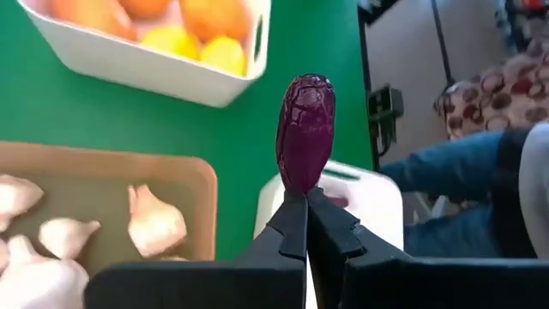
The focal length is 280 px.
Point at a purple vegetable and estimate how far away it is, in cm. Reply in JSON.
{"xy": [307, 112], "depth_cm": 9.7}
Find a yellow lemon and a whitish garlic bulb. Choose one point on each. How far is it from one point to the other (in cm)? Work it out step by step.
Yellow lemon: at (221, 55), depth ≈ 29.1 cm
Whitish garlic bulb: at (21, 193), depth ≈ 20.7 cm
Gap across the image ≈ 19.0 cm
Depth gap = 29.1 - 20.7 = 8.4 cm
Total distance = √(gap across the image² + depth gap²) = √(19.0² + 8.4²) = 20.8 cm
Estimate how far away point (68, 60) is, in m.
0.252
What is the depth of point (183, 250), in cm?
25.4
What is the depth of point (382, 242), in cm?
6.5
